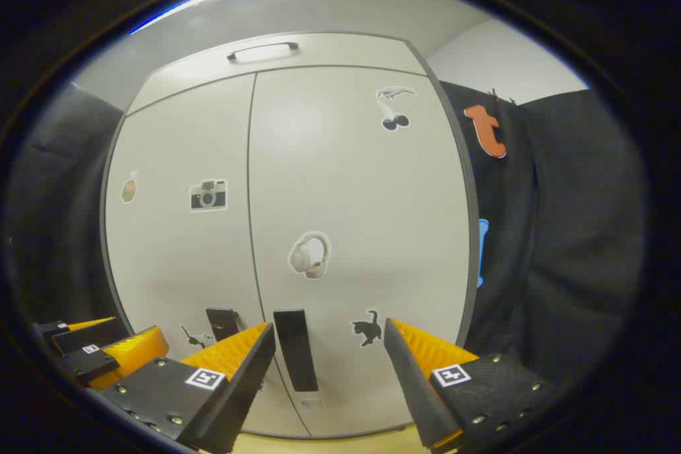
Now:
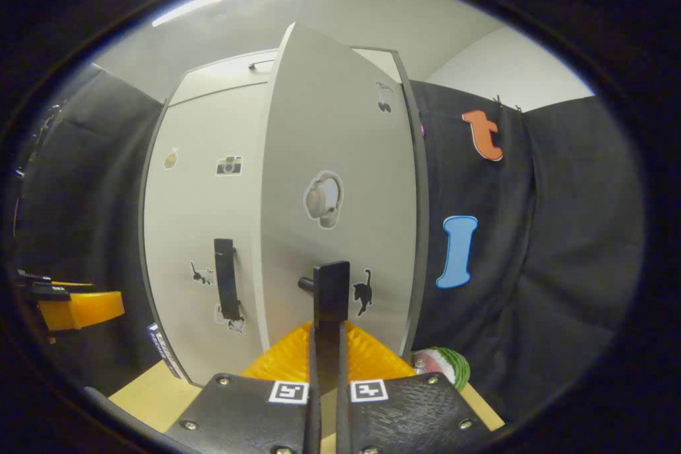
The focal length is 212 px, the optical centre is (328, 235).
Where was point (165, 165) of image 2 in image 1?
[123, 197]
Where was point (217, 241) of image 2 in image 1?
[211, 312]
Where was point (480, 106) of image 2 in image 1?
[478, 101]
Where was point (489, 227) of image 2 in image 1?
[499, 228]
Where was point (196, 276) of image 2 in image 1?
[192, 340]
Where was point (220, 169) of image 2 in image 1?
[195, 202]
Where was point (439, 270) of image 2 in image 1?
hidden
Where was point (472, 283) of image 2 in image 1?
[484, 287]
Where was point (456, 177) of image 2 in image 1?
hidden
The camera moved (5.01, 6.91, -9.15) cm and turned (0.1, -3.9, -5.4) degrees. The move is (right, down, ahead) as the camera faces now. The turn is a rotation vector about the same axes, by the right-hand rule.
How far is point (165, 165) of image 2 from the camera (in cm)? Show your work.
In image 1: (123, 197)
Lens distortion: too large to triangulate
Depth ≈ 30.1 cm
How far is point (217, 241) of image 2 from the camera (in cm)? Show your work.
In image 1: (211, 312)
Lens distortion: too large to triangulate
Depth ≈ 27.8 cm
